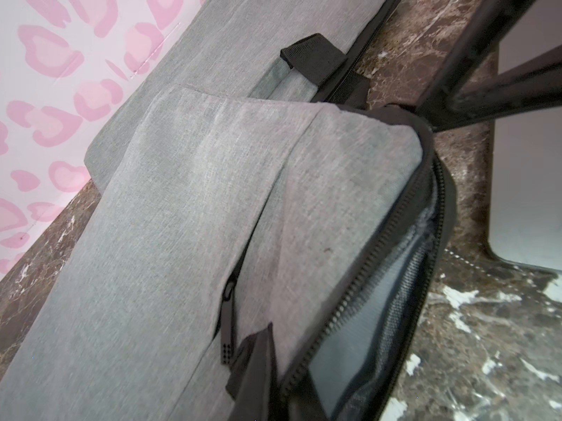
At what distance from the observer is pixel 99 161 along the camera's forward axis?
12.96 inches

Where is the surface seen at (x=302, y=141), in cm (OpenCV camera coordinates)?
(1.1, -3.4, 12.6)

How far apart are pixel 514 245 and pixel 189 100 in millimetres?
266

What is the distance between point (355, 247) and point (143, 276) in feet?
0.53

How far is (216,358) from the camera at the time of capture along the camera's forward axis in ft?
0.41

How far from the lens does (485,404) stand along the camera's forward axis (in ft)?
0.43

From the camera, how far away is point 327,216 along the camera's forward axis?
0.09 metres

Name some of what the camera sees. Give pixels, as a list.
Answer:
- zipper teeth [367,273]

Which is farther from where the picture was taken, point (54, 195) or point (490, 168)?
point (54, 195)

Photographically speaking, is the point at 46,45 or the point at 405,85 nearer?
the point at 405,85

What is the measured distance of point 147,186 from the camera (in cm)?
20.7

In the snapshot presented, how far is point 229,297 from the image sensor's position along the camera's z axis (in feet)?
0.43

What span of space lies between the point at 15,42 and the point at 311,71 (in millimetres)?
389

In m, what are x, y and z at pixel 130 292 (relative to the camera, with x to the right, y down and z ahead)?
(-0.111, 0.056, 0.172)

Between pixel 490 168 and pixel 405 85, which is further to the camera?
pixel 405 85

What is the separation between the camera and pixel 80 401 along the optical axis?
0.523 ft

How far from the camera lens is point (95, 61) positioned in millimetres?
353

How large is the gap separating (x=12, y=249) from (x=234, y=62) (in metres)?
0.51
